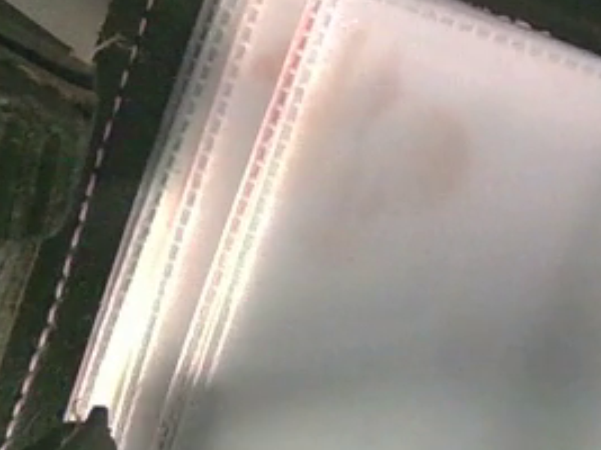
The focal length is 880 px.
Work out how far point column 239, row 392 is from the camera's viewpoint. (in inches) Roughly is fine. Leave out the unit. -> 4
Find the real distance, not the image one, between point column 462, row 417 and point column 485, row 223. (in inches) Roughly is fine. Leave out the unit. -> 1
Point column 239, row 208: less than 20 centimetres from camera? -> yes
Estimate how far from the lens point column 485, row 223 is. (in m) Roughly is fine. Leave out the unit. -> 0.10
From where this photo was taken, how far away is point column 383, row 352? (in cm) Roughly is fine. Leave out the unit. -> 10
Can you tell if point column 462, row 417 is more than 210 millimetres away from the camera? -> no
